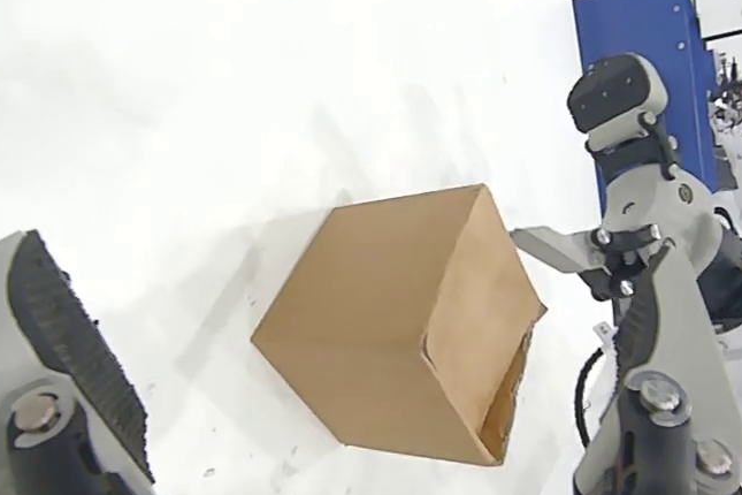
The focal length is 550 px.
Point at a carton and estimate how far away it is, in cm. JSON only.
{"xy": [396, 329], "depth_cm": 18.7}
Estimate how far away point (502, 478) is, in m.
0.416
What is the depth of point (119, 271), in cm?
17.4
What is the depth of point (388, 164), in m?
0.313
